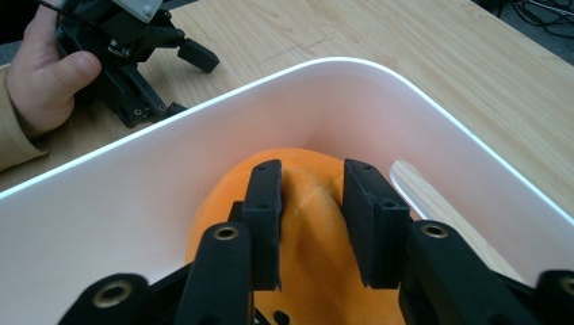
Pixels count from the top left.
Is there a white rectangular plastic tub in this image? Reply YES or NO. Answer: YES
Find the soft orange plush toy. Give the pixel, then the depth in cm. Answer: <307, 222>, 8.9 centimeters
